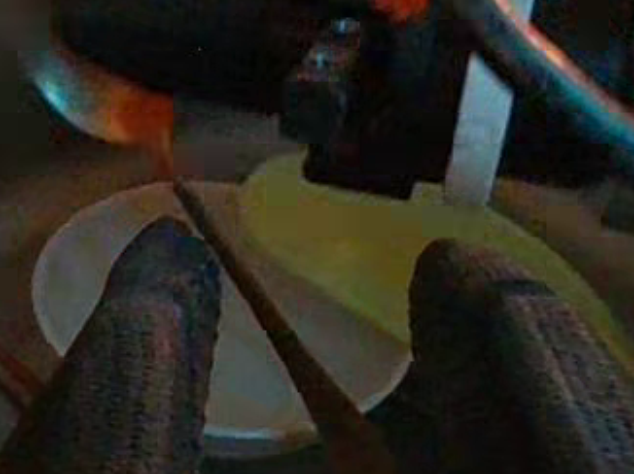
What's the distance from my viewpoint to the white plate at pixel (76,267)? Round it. 13 in
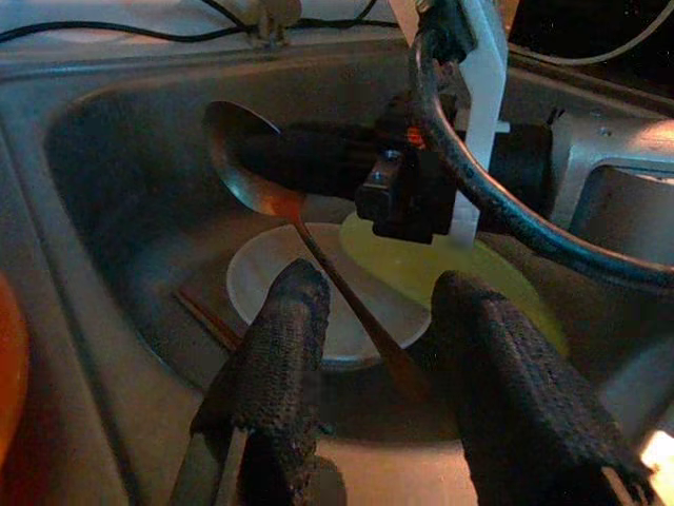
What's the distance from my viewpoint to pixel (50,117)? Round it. 11 in
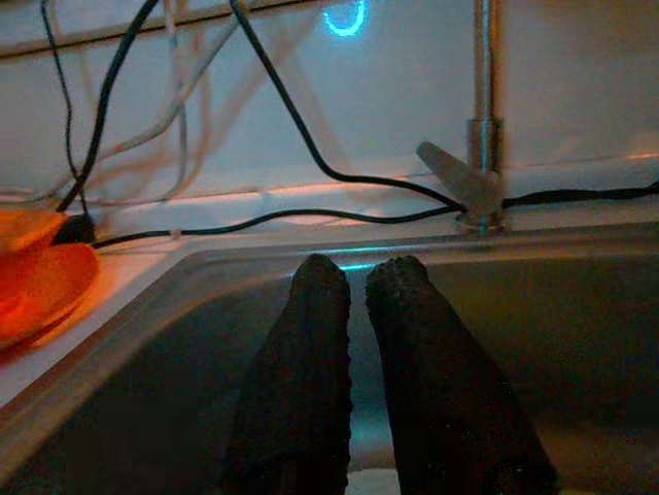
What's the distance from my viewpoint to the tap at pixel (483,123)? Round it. 12 in
